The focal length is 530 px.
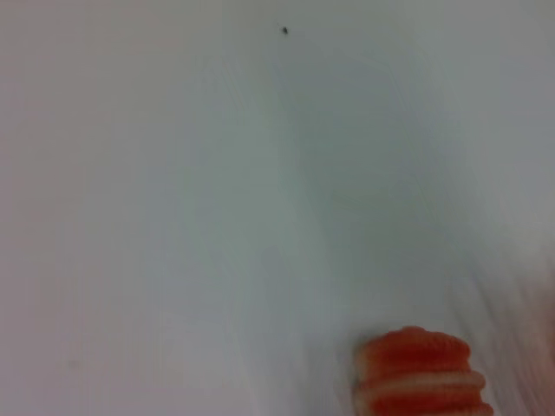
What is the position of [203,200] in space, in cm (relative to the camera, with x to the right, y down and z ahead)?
(-3.6, -0.5, 27.9)

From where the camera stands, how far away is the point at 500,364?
0.945 ft

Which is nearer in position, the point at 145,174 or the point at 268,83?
the point at 145,174

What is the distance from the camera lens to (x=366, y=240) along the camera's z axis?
11.72 inches

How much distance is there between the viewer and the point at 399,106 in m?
0.349

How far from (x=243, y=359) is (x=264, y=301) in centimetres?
3.1

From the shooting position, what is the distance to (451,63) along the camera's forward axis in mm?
381

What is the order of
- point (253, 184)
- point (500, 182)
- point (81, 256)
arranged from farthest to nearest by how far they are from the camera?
1. point (500, 182)
2. point (253, 184)
3. point (81, 256)

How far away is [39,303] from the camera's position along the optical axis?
23.4 centimetres

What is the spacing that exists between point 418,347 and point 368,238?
3.07 inches

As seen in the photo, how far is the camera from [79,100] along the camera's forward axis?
283 millimetres

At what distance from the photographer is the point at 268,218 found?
286 millimetres

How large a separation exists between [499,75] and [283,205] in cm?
21.1

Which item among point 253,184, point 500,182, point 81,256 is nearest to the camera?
point 81,256

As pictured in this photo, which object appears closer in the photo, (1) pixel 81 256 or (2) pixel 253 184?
(1) pixel 81 256

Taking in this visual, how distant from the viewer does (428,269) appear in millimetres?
301

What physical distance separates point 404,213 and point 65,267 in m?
0.188

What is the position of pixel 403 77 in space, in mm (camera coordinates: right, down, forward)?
(90, -91, 362)

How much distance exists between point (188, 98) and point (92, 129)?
58 mm

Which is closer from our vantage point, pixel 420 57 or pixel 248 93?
pixel 248 93

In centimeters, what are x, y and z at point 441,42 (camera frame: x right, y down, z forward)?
(12.4, -12.3, 38.8)

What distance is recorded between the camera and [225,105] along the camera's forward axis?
310 mm

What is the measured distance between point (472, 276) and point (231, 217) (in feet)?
0.473
